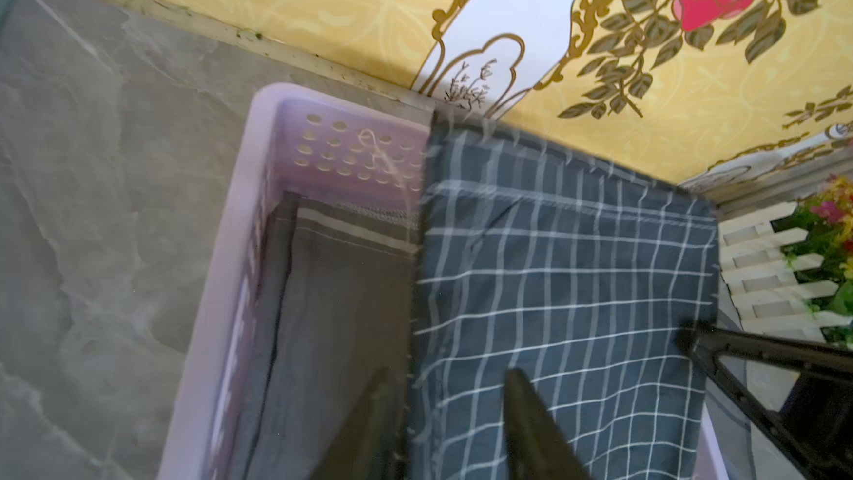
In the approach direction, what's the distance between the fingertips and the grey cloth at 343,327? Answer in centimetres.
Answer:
About 8.3 cm
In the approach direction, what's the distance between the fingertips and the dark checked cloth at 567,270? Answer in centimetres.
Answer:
About 7.2 cm
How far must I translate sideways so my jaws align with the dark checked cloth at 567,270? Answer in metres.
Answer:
Right by 0.062 m
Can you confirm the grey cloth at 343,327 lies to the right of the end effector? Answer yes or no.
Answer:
No
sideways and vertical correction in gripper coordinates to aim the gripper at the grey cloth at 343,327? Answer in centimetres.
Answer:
Left by 6.2 cm; down by 6.6 cm
